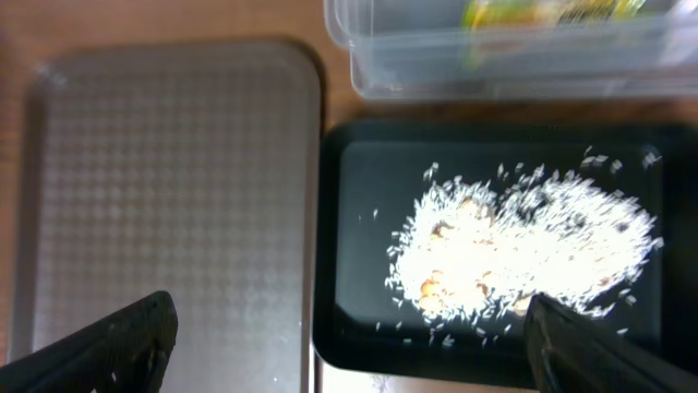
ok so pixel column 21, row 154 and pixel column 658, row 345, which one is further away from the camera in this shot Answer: Pixel column 21, row 154.
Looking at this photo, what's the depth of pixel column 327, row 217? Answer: 0.298 m.
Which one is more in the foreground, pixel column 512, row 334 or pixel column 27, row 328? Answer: Pixel column 512, row 334.
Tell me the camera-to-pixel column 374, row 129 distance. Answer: 0.291 m.
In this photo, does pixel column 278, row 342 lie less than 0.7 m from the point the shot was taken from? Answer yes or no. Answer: Yes.
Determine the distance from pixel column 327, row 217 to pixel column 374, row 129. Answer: 0.083 m.
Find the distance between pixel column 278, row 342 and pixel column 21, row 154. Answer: 0.319 m.
